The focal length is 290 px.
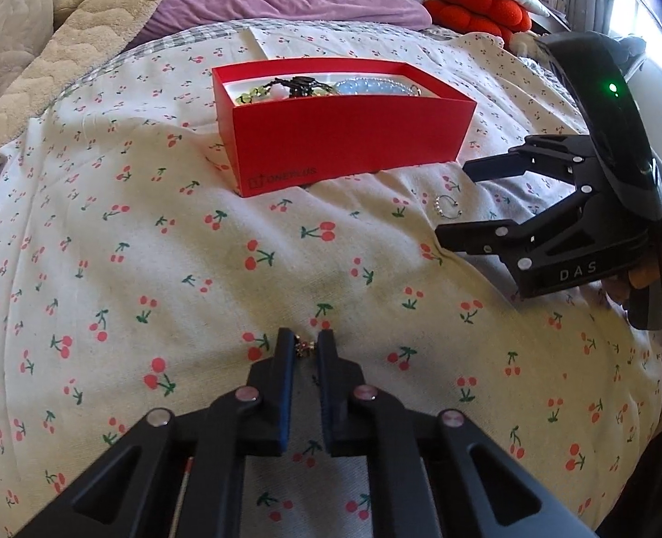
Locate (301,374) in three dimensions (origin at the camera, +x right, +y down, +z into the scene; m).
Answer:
(-0.011, 0.041, 0.106)

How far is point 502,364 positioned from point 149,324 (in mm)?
166

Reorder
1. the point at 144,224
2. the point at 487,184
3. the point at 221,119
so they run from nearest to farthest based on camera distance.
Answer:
the point at 144,224, the point at 221,119, the point at 487,184

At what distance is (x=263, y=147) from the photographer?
0.136m

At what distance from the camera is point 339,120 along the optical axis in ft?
0.467

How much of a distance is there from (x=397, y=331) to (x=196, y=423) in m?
0.089

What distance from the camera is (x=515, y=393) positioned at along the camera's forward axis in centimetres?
10.7

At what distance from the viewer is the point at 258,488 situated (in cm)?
7.6

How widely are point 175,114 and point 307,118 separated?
0.158 meters

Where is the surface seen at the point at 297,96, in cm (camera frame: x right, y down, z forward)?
(-1.9, -10.7, 15.4)

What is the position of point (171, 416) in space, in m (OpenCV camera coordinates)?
(-0.042, 0.040, 0.061)

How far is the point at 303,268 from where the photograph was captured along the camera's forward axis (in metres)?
0.133

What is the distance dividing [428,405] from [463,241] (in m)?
0.089

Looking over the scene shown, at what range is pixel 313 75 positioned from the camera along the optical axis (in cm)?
18.7

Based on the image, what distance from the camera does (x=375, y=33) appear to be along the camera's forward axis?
1.191ft

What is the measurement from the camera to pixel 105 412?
8.2 centimetres

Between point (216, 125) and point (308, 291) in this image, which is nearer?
point (308, 291)

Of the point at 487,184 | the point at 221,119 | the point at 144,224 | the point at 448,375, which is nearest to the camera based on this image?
the point at 448,375

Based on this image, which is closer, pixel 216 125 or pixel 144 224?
pixel 144 224

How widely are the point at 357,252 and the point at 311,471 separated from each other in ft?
0.336

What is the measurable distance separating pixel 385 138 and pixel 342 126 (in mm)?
33

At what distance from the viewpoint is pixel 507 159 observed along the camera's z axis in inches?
6.74

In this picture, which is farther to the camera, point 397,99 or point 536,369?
point 397,99
